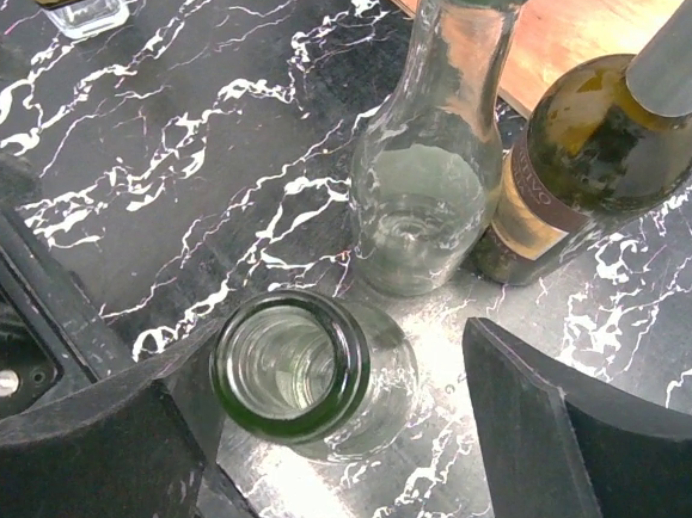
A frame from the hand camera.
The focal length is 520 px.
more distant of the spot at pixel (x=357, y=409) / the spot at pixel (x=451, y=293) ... the spot at pixel (x=451, y=293)
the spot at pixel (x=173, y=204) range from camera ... 42.7 centimeters
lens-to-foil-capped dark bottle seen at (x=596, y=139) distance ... 20.8 centimeters
